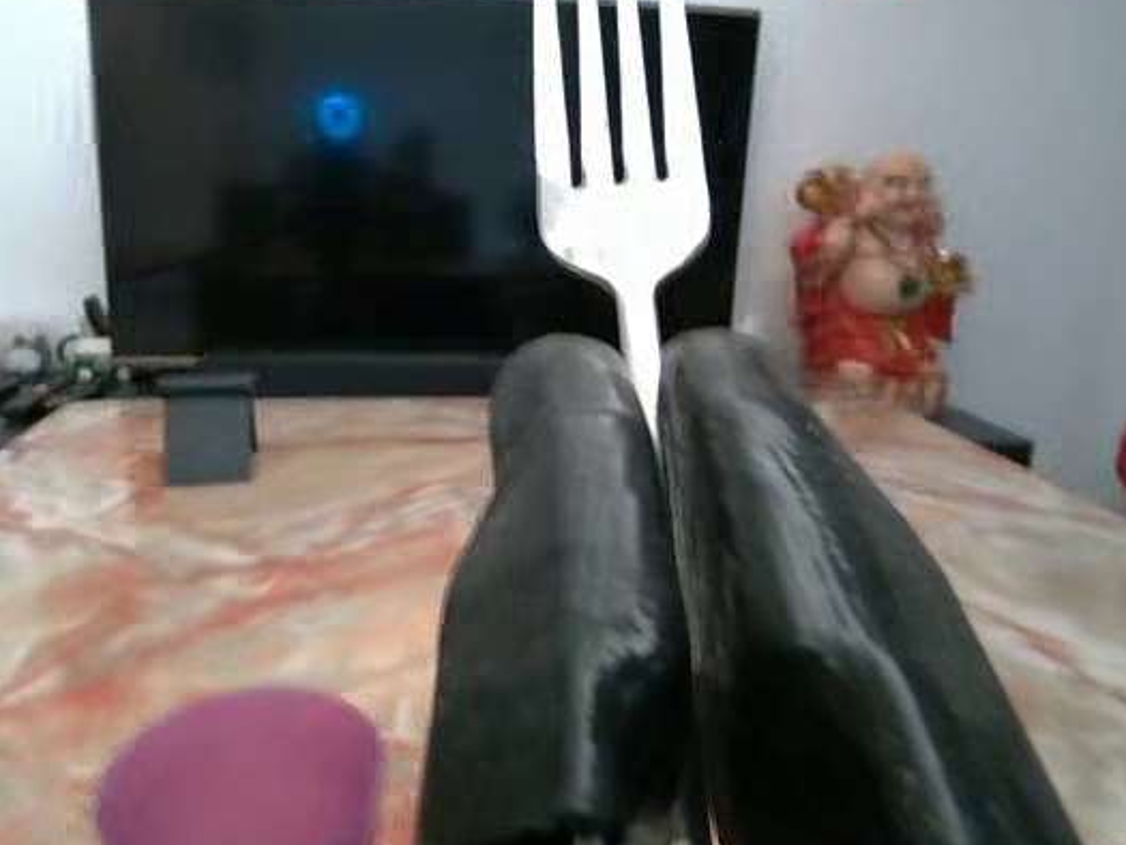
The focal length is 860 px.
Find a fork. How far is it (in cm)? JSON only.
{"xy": [625, 234], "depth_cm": 12.5}
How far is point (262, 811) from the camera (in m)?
0.249
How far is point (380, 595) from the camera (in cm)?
51.0
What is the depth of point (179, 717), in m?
0.253
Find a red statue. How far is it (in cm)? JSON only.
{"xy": [878, 277], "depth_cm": 148.8}
